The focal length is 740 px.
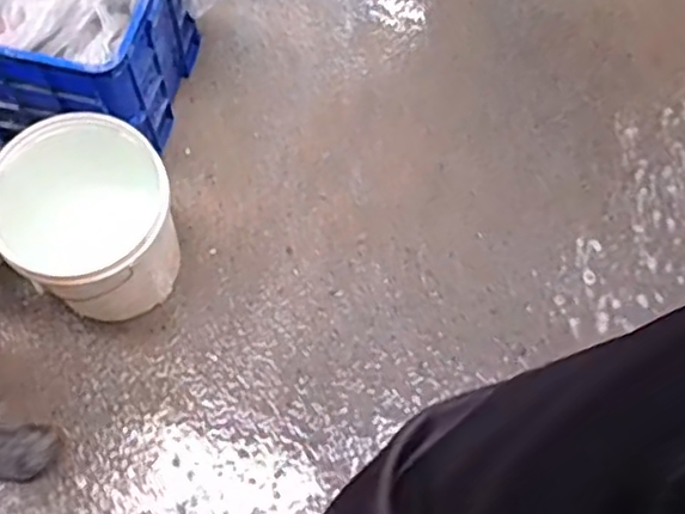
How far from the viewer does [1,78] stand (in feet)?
4.457

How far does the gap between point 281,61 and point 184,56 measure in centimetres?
23.1

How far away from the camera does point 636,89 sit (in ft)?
5.852

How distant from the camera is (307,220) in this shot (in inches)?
62.55

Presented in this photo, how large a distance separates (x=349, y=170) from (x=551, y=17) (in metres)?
0.653

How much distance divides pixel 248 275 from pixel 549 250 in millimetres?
636

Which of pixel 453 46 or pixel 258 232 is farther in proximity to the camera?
pixel 453 46

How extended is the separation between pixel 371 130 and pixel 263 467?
77.2cm

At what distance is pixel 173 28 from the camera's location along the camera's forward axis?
4.951 feet

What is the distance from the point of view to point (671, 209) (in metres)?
1.650

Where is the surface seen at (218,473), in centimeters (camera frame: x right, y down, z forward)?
(-23.2, 40.1, 138.1)

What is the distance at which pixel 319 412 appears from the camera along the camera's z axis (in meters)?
1.436

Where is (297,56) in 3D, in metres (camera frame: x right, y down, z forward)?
(-0.110, -0.482, 1.751)

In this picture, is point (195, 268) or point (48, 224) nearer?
point (48, 224)

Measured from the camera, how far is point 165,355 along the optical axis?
146.7 centimetres

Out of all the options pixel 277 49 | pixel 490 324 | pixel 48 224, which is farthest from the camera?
pixel 277 49

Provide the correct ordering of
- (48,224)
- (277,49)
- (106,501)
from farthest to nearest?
(277,49), (106,501), (48,224)

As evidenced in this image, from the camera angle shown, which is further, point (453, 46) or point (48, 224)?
point (453, 46)

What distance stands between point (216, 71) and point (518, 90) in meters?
0.710

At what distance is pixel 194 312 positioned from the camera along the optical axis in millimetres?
1500

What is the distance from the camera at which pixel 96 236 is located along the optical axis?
1.260 m

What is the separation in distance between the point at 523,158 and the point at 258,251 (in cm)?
63.0

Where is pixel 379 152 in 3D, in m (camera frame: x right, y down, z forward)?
(0.082, -0.237, 1.667)
